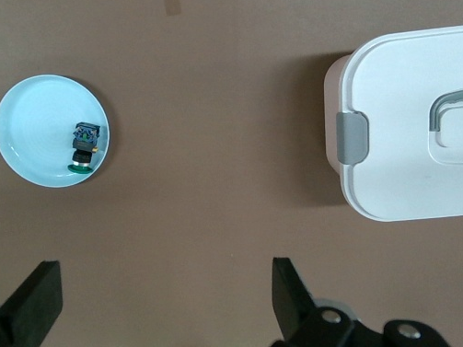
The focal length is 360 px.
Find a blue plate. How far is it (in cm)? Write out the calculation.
Location: (40, 111)
Edge pixels: (52, 75), (52, 186)
Size in pixels = 186 - 75 = 111 px
Real size ≈ 18.1 cm
Depth = focal length × real size / size in pixels = 360 × 18.1 / 111 = 58.7 cm
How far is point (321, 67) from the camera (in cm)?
56.6
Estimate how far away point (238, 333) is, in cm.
66.1
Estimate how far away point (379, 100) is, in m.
0.423
